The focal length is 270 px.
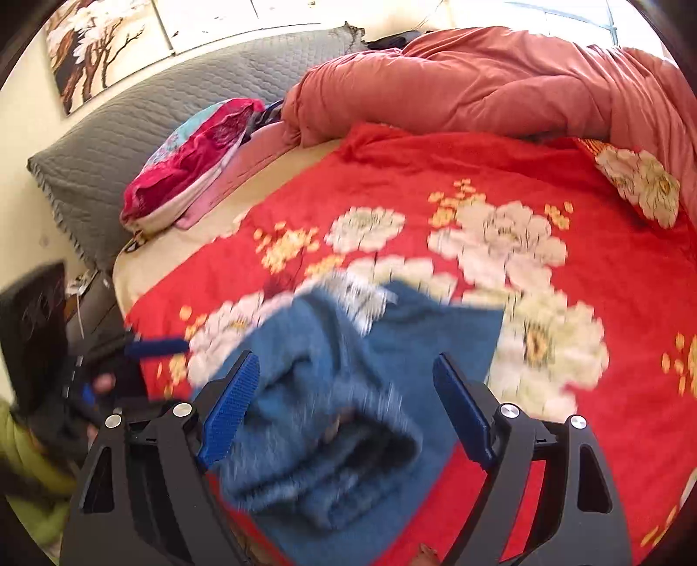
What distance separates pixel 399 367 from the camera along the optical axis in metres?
0.190

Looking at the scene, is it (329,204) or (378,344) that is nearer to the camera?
(378,344)

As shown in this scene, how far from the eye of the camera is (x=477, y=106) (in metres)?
0.375

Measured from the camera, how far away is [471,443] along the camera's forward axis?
6.9 centimetres

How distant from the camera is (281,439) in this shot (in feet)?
0.437

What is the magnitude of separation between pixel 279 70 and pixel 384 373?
1.505 meters

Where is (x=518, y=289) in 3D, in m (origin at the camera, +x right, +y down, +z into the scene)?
(0.168, 0.003, 0.221)

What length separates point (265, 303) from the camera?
0.987 feet

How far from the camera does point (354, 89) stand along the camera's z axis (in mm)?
529

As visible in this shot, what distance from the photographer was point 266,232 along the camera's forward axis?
42.6 centimetres

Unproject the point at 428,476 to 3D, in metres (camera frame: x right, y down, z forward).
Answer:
(0.052, 0.119, 0.131)

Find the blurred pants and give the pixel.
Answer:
(331,392)

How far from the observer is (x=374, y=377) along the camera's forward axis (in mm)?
176

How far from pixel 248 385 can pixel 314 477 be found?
0.256 feet

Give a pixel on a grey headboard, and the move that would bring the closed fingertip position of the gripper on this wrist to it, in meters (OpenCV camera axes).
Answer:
[153, 122], offset (-0.767, -0.690, 0.569)

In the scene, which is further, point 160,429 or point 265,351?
point 265,351

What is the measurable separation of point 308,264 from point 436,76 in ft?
1.540

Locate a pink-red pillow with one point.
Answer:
(192, 166)

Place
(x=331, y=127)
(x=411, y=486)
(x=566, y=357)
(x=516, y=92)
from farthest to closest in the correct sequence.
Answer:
(x=331, y=127) > (x=516, y=92) > (x=566, y=357) > (x=411, y=486)

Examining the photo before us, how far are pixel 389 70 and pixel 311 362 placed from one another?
0.611 meters
